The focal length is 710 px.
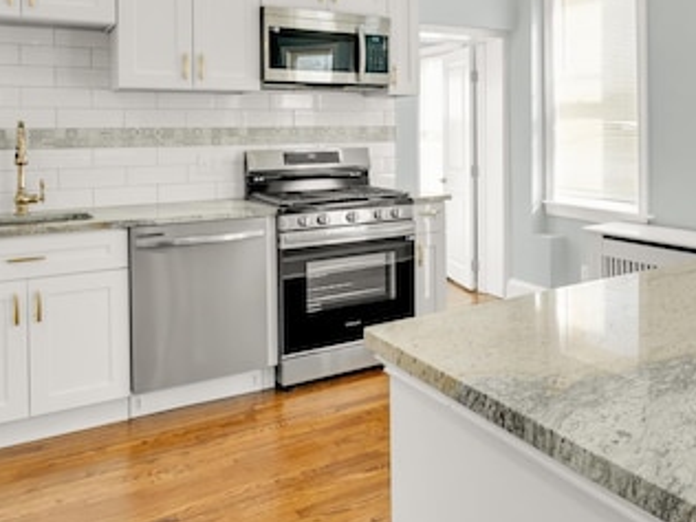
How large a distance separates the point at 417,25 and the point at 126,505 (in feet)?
9.80

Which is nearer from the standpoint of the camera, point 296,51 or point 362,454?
point 362,454

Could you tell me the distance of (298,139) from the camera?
426cm

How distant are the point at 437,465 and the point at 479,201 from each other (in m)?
4.83

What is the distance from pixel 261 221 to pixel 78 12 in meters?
1.28

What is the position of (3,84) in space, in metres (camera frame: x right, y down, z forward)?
(-1.64, -0.86, 3.48)

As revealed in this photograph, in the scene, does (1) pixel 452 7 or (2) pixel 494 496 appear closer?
(2) pixel 494 496

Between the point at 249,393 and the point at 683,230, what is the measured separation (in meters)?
2.64

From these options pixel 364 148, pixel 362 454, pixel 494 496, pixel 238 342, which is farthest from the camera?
pixel 364 148

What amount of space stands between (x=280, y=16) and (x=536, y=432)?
3.35 m

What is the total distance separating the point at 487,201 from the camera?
553 cm

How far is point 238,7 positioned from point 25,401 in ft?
6.91

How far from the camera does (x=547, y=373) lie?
883 millimetres

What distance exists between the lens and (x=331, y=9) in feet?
12.7

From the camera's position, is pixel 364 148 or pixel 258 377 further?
pixel 364 148

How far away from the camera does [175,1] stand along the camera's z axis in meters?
3.49

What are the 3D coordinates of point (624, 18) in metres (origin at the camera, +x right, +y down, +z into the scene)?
(1.79, -1.57, 4.36)

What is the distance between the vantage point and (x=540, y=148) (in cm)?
509

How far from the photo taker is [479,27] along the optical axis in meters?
4.93

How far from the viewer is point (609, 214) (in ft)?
15.1

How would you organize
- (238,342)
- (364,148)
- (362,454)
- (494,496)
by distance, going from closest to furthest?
(494,496)
(362,454)
(238,342)
(364,148)

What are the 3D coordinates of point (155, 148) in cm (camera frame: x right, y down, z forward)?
(-102, -61, 387)

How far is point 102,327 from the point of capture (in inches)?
127
